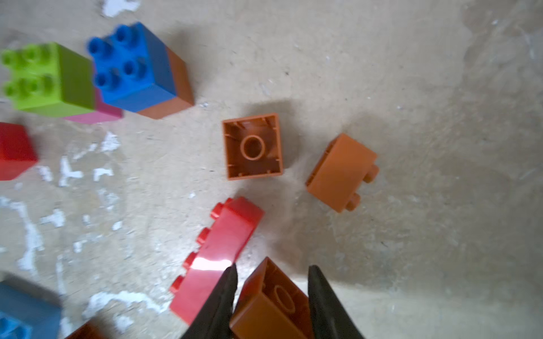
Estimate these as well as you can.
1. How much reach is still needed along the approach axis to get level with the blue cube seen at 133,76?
3.8 centimeters
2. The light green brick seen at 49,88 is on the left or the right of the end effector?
left
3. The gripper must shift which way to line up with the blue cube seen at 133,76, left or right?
left
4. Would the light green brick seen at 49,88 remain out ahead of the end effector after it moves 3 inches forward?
no
